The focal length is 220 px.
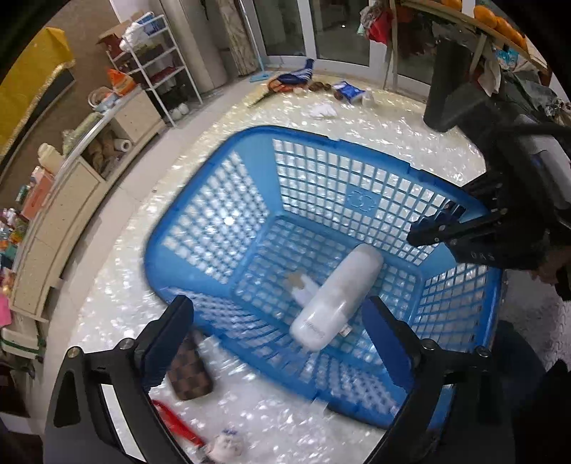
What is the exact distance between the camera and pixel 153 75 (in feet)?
3.54

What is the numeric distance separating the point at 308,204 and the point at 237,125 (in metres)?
0.31

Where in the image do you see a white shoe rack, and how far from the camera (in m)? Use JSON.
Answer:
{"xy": [156, 67], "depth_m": 1.074}

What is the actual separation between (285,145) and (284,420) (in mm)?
303

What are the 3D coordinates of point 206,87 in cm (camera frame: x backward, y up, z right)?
(-146.1, 126.2, -62.1)

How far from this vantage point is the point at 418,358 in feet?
0.19

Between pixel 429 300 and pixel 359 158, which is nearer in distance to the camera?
pixel 359 158

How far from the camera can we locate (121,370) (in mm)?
48

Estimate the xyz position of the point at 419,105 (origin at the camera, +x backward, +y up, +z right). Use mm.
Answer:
(-393, 331, 351)

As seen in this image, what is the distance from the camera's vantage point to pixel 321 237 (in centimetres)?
28.3

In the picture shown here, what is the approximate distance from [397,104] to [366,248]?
0.41 meters

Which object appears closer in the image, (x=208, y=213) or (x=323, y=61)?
(x=208, y=213)

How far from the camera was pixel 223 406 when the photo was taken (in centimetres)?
20.7

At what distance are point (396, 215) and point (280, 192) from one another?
13.9 cm

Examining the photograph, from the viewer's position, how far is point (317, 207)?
0.26 meters

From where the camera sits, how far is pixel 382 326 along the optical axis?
3.28 inches

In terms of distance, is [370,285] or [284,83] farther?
[284,83]

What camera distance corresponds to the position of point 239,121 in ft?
1.46
